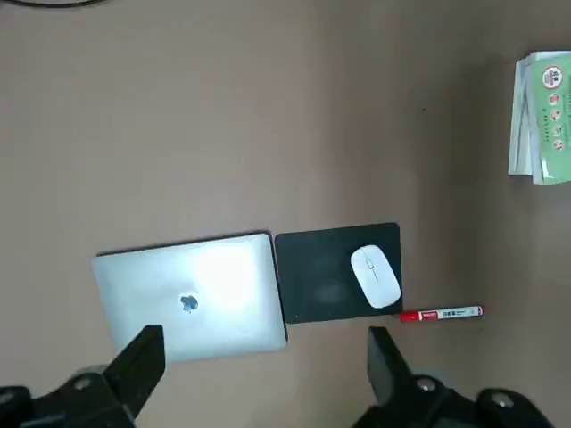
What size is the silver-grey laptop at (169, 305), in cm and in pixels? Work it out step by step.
True size ≈ 30.3 cm
Endpoints: (106, 314), (278, 290)
Size in the image = sqrt((278 - 106)^2 + (314 - 290)^2) = 174 px
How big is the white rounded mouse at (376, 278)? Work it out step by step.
True size ≈ 10.9 cm
Endpoints: (361, 247), (388, 304)
Size in the image = sqrt((388 - 361)^2 + (304 - 247)^2) = 63 px
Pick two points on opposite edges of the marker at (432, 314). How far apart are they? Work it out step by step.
True size ≈ 14.4 cm
Endpoints: (399, 317), (483, 310)
Size in the image = sqrt((483 - 399)^2 + (317 - 310)^2) = 84 px
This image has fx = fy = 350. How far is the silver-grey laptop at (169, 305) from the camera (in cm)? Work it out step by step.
Distance = focal length * true size / size in the image = 350 * 30.3 / 174 = 60.9 cm
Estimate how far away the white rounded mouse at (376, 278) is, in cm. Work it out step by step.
Distance = focal length * true size / size in the image = 350 * 10.9 / 63 = 60.6 cm
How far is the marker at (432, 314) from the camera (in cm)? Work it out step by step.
Distance = focal length * true size / size in the image = 350 * 14.4 / 84 = 60.0 cm
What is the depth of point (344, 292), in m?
0.589
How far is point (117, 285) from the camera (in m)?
0.587
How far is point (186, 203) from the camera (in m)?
0.568
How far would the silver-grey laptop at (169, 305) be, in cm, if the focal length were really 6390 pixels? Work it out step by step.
Distance = focal length * true size / size in the image = 6390 * 30.3 / 174 = 1112.7 cm
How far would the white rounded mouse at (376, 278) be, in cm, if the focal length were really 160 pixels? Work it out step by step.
Distance = focal length * true size / size in the image = 160 * 10.9 / 63 = 27.7 cm
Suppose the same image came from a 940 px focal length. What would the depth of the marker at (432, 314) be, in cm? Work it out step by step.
Distance = focal length * true size / size in the image = 940 * 14.4 / 84 = 161.1 cm
